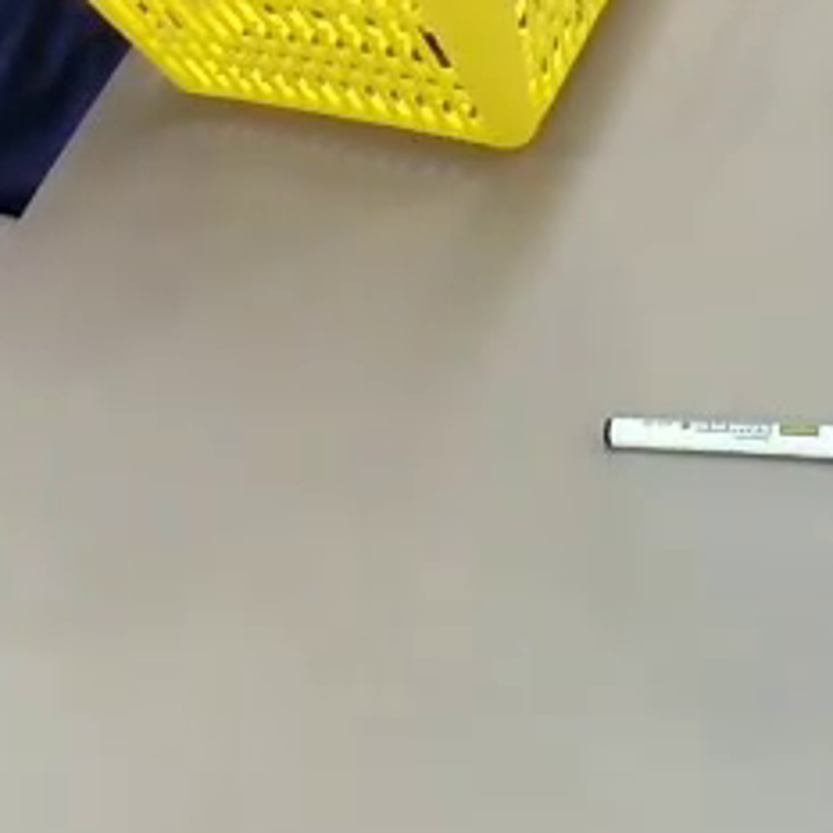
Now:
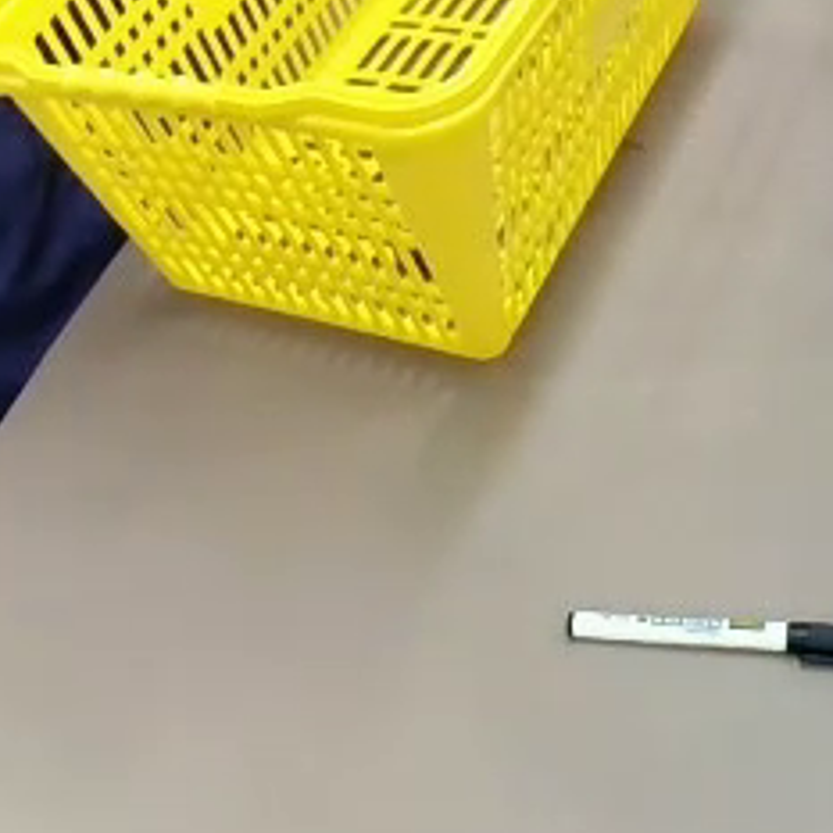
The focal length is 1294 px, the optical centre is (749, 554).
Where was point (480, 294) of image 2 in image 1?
[502, 77]
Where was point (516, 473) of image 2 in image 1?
[547, 269]
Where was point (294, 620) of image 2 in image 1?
[311, 437]
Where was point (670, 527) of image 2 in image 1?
[715, 323]
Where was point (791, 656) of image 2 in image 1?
out of view
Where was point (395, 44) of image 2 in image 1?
out of view
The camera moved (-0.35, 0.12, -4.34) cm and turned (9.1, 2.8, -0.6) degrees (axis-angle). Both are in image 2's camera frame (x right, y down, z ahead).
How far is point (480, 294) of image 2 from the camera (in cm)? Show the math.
Match in image 1: (502, 77)
Lens distortion: too large to triangulate
Depth: about 51.8 cm
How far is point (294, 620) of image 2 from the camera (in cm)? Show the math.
Match in image 1: (311, 437)
Lens distortion: too large to triangulate
Depth: about 52.0 cm
